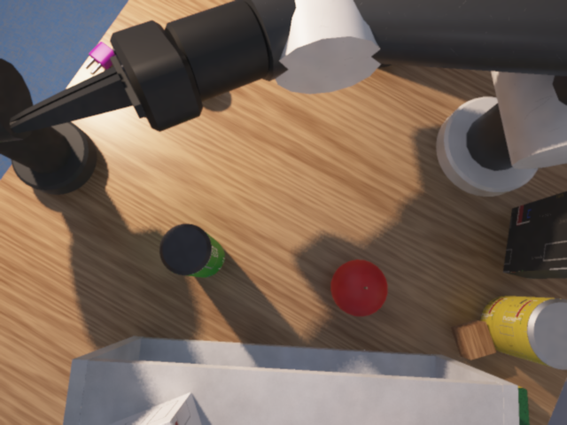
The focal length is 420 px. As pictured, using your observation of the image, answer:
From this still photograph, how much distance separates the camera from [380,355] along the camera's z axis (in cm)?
52.5

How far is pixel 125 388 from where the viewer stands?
364 millimetres

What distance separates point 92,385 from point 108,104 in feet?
0.799

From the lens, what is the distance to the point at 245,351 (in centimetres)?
52.1

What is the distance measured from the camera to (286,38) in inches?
14.00

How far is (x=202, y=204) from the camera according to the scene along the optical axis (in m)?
0.565

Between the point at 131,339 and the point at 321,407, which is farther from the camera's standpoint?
the point at 131,339

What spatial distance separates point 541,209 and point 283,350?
36.3cm

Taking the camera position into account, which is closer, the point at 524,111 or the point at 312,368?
the point at 524,111

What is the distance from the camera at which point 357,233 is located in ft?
1.854

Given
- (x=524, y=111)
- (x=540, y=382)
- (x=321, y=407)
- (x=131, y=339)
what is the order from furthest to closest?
(x=540, y=382), (x=131, y=339), (x=524, y=111), (x=321, y=407)

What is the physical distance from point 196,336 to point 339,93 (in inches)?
15.30

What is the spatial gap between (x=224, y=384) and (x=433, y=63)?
0.340 meters

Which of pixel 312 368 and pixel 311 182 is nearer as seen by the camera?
pixel 312 368

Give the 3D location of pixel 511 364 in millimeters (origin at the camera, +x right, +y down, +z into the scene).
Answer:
(297, 198, 542)

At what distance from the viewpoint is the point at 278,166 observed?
1.895ft

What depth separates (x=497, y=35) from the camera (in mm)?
329

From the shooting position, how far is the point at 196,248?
0.422 metres

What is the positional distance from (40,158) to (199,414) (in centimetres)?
34.2

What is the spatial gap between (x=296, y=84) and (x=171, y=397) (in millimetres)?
313

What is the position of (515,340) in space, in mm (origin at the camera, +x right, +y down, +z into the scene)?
(262, 145, 470)

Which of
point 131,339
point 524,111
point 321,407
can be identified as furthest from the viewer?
point 131,339

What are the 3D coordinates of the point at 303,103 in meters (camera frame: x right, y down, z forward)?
(0.029, -0.157, 0.595)
